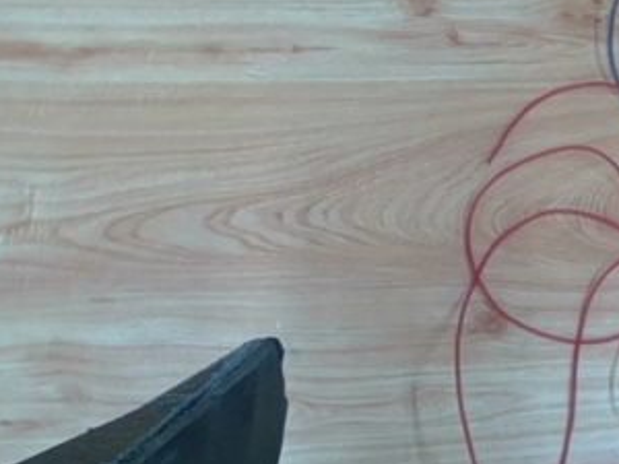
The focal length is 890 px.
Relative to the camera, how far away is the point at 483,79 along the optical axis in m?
0.43

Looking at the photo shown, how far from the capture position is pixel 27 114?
429 millimetres

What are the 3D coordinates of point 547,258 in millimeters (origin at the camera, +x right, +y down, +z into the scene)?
(113, 13, 410)

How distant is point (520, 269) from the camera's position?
0.41 metres

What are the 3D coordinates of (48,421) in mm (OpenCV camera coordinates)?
(-104, 79, 398)

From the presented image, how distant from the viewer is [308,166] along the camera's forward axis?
422 mm

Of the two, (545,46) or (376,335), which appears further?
(545,46)

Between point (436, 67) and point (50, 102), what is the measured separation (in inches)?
6.87

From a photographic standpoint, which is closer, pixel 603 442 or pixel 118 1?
pixel 603 442

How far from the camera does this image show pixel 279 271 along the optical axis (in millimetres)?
411

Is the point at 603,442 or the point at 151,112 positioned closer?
the point at 603,442

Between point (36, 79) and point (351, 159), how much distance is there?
14.3 centimetres

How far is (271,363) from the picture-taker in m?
0.14

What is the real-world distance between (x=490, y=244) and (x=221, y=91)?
0.14m

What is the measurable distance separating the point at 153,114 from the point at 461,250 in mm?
152

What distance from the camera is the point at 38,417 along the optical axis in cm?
39.9

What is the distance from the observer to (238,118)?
1.402 feet

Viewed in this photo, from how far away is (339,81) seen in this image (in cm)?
43.1

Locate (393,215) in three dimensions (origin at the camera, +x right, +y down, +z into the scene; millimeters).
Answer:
(40, -8, 416)

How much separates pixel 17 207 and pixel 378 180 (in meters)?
0.16

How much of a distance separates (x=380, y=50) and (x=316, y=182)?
0.240 feet
